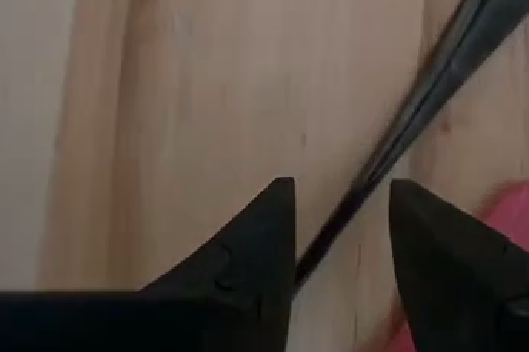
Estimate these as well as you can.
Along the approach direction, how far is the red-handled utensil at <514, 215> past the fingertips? 2.5 centimetres
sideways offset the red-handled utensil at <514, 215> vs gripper Right: 4.7 centimetres
